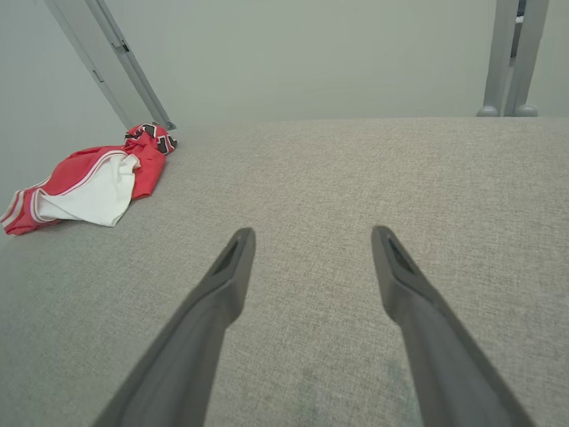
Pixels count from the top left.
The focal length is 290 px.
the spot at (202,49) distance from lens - 80 centimetres.
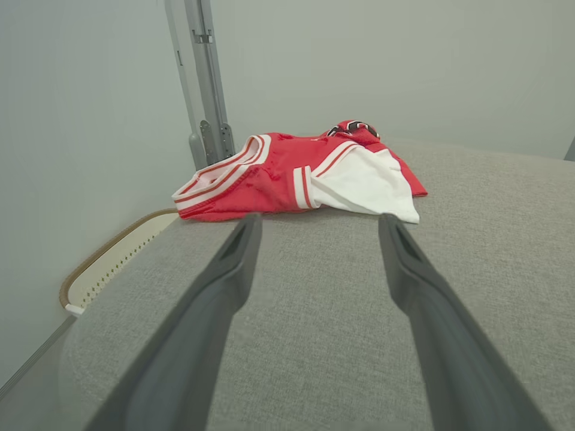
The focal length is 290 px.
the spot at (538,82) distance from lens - 60 centimetres.
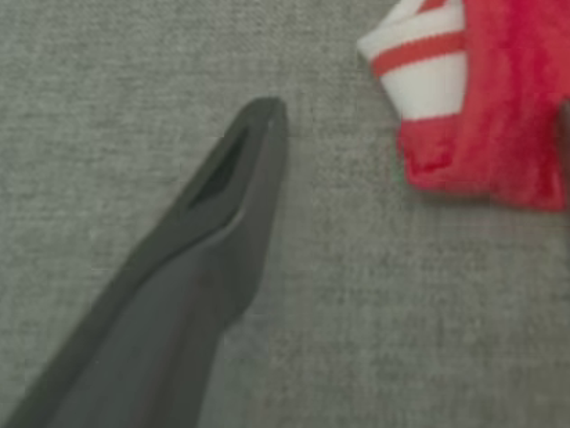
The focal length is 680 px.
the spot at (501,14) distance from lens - 10 centimetres.
